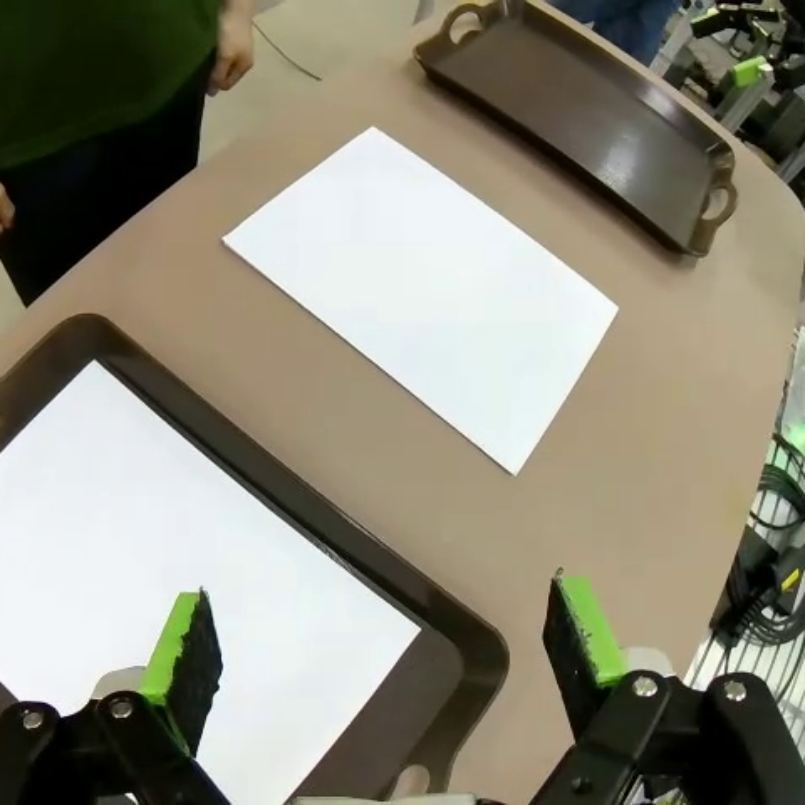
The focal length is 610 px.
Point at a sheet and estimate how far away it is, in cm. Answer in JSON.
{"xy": [421, 287], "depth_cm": 49.6}
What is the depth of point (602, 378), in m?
0.502
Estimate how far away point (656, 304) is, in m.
0.550
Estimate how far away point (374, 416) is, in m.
0.445
